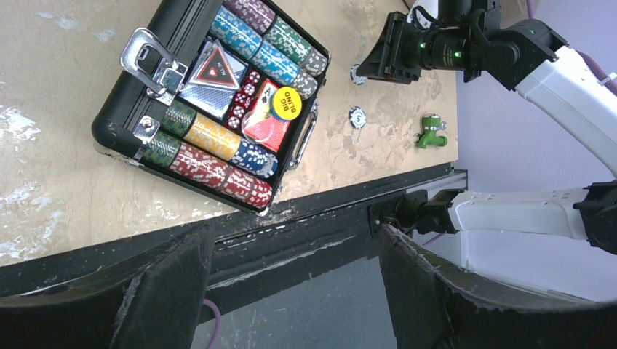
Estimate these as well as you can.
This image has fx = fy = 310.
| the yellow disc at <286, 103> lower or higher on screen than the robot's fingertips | higher |
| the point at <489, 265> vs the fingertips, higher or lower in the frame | lower |
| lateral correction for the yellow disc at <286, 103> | left |
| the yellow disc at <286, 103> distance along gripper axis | 32.1 centimeters |
